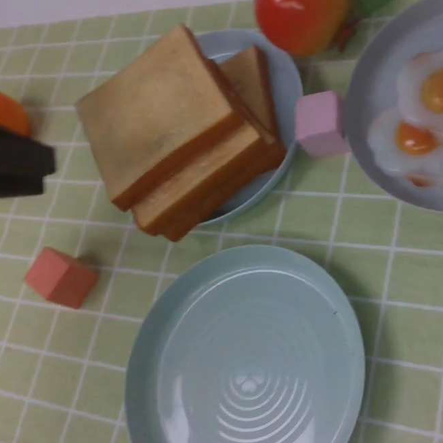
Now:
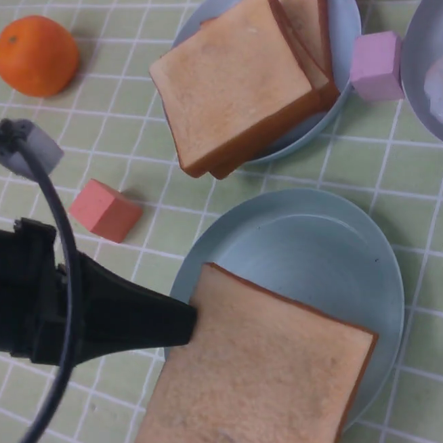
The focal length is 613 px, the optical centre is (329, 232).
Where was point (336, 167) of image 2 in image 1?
[290, 223]
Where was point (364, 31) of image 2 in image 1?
[306, 92]
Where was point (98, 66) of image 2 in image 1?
[49, 133]
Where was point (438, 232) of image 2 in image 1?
[393, 282]
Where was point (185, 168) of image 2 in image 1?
[142, 228]
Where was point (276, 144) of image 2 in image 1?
[229, 203]
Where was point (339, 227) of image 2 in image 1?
[296, 283]
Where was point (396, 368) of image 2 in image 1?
[361, 420]
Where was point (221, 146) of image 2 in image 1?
[174, 210]
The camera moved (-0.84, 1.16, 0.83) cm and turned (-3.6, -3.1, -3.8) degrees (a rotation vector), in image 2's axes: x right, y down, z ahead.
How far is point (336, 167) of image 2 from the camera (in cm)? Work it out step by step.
In image 1: (290, 223)
Lens distortion: small
With the camera's turn undone = (290, 223) rotated by (3.6, 3.1, 3.8) degrees = (325, 183)
Shift in y = 183 − 167 = 16 px
Pixels from centre = 183 − 232 = -49 px
Depth = (focal length × move down − pixels from centre × move ahead) / shift = (613 × 1.16 − (-49) × 0.83) / 16 = (711.08 − (-40.67)) / 16 = 751.75 / 16 = 47.0 cm
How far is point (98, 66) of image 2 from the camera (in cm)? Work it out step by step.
In image 1: (49, 133)
Lens distortion: small
With the camera's turn undone = (49, 133) rotated by (3.6, 3.1, 3.8) degrees = (93, 79)
Shift in y = 79 − 66 = 13 px
Pixels from centre = 79 − 232 = -153 px
Depth = (focal length × move down − pixels from centre × move ahead) / shift = (613 × 1.16 − (-153) × 0.83) / 13 = (711.08 − (-126.99)) / 13 = 838.07 / 13 = 64.5 cm
